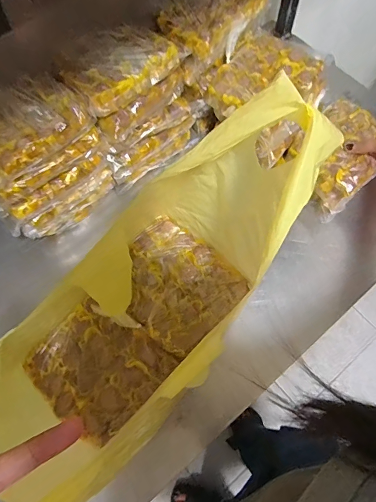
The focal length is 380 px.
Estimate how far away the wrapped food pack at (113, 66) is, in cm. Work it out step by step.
Opposite edges: (78, 94), (162, 35)
Actual span: about 13.8 cm
Span in pixels = sqrt((162 - 78)^2 + (94 - 35)^2) = 103 px
Depth = focal length * actual span / span in pixels = 380 * 13.8 / 103 = 50.9 cm
